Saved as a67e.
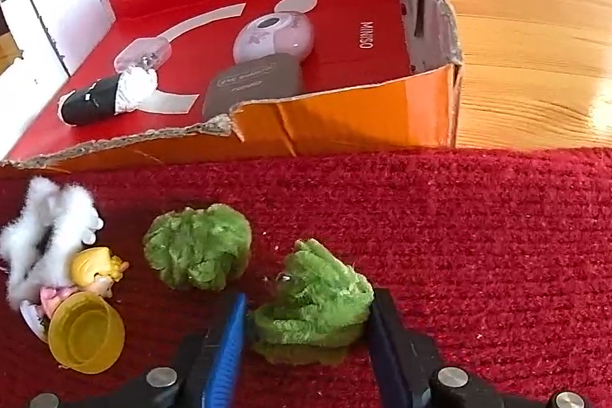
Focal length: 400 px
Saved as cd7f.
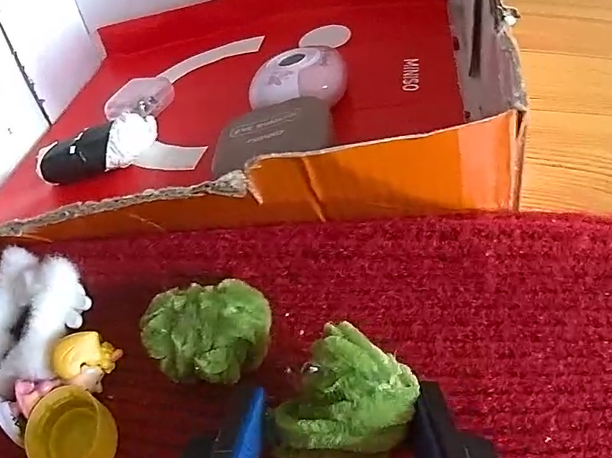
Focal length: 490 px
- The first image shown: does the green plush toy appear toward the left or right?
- left
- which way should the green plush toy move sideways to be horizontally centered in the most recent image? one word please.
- right
